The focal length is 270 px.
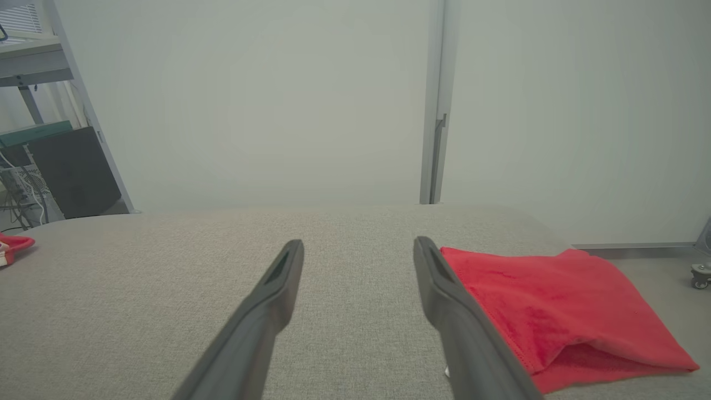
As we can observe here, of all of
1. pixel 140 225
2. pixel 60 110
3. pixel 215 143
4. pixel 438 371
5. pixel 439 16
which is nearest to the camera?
pixel 438 371

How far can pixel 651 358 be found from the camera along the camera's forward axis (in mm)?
216

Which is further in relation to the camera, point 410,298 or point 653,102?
point 653,102

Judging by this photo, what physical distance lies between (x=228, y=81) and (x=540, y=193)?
3.173 ft

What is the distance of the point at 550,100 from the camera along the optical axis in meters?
0.718

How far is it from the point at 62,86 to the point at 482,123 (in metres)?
3.347

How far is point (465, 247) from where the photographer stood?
39.1cm

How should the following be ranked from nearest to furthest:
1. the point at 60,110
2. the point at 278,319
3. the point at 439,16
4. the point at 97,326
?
1. the point at 278,319
2. the point at 97,326
3. the point at 439,16
4. the point at 60,110

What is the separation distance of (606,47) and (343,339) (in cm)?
93.7

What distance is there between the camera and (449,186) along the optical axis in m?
0.842

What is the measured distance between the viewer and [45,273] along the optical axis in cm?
37.1

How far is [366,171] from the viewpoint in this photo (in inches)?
32.72

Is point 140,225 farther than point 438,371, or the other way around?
point 140,225

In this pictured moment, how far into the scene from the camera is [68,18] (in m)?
0.671

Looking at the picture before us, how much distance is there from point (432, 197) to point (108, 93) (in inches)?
39.36

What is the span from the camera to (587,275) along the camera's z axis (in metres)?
0.286

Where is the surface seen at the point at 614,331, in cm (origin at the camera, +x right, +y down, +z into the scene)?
(23.1, 9.5, 23.5)

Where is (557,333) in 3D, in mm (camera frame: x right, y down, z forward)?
(162, 87, 215)

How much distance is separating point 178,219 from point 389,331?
0.469m

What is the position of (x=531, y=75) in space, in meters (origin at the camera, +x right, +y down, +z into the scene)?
(0.457, -0.384, 0.694)

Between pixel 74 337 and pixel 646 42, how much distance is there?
1234mm

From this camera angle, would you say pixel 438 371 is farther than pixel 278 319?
Yes

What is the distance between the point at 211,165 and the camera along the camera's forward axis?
845mm
